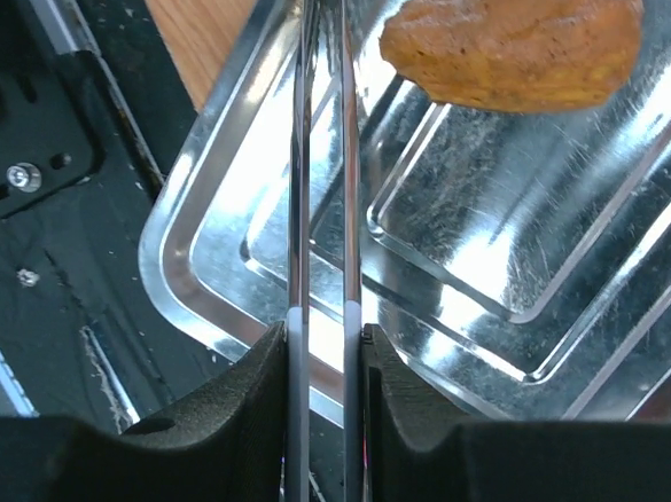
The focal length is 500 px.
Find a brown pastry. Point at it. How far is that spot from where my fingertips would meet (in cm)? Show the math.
Where the fingertips would meet: pixel (328, 336), depth ≈ 14.9 cm
Brown pastry: pixel (506, 55), depth ≈ 18.1 cm
Ahead = object depth - fingertip depth = 18.1 - 14.9 = 3.2 cm
Right of the fingertips ≈ 6.4 cm
Down from the fingertips ≈ -9.9 cm
Total distance = √(ahead² + right² + down²) = √(3.2² + 6.4² + (-9.9)²) = 12.2 cm
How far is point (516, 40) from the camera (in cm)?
17.7
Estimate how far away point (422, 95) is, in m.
0.207
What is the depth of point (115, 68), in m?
0.239
